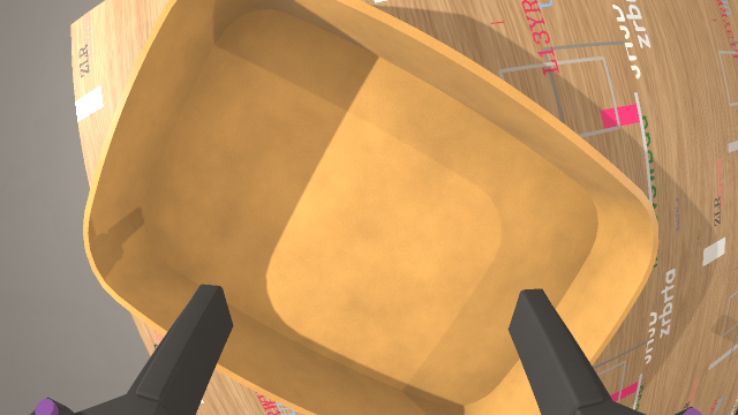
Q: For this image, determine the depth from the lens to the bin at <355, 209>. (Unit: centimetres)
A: Roughly 21.8cm
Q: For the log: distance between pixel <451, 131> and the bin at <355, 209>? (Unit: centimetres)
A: Roughly 7.7cm
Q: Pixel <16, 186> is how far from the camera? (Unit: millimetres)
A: Roughly 963mm
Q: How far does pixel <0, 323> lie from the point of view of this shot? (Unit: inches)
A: Roughly 43.1in
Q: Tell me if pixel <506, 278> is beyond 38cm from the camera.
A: No
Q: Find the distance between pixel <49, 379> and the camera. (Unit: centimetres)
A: Roughly 113.0cm
